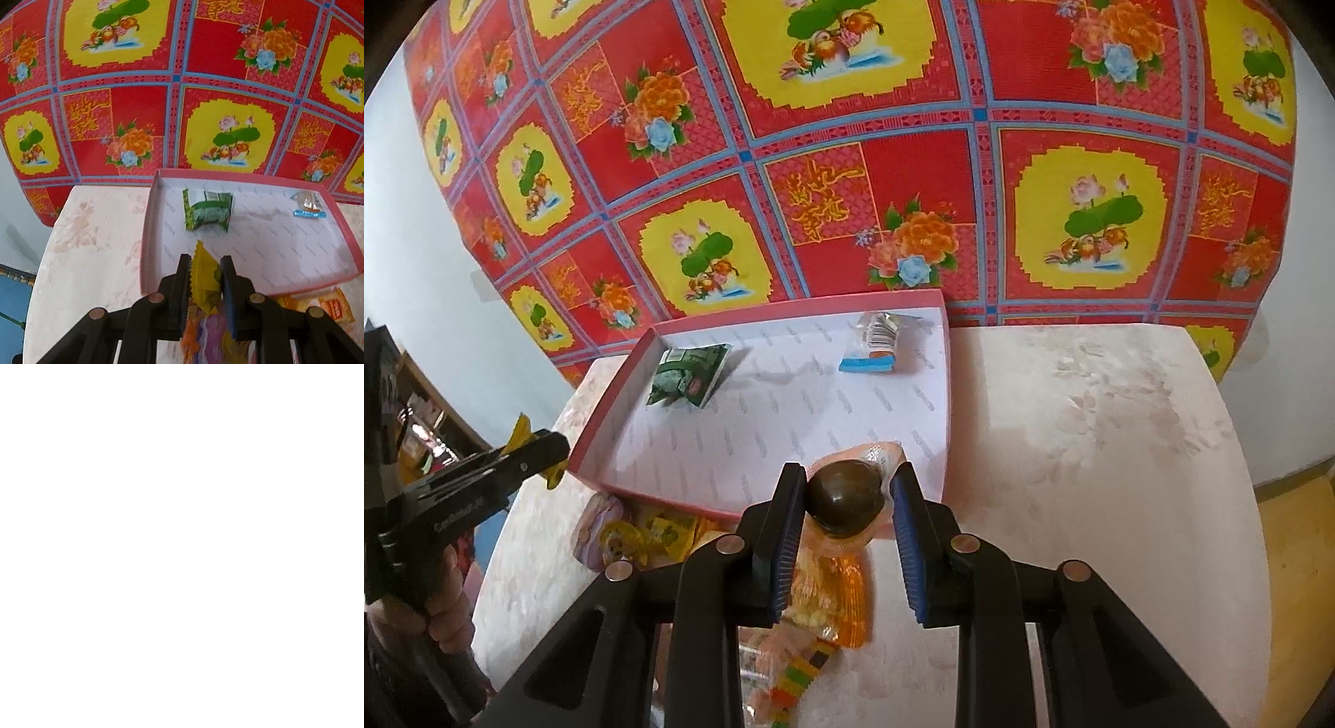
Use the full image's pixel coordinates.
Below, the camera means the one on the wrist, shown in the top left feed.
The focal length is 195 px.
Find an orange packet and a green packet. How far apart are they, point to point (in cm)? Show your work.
Orange packet: at (336, 307), depth: about 16.2 cm
Green packet: at (208, 209), depth: about 22.0 cm
Offset across the image: about 18.1 cm
Depth offset = 22.0 - 16.2 = 5.8 cm
Distance = sqrt(offset across the image^2 + depth offset^2) = sqrt(18.1^2 + 5.8^2) = 19.0 cm
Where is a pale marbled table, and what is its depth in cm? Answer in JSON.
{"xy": [91, 247], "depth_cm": 19.5}
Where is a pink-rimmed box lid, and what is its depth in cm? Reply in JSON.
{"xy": [148, 222], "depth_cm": 20.8}
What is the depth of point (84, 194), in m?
0.246
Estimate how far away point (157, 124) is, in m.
0.212
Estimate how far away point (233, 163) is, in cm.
26.5
